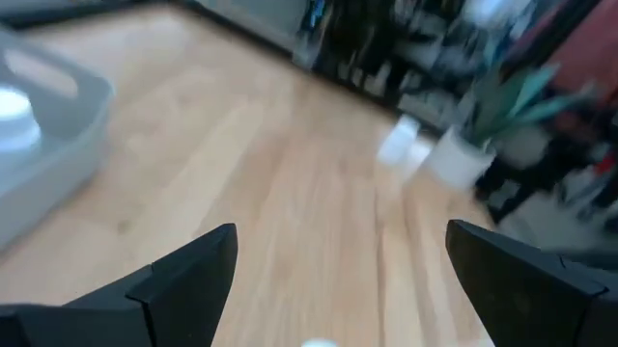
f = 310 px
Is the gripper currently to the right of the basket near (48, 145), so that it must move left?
Yes
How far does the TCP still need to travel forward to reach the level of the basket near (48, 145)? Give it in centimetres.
17.2 centimetres
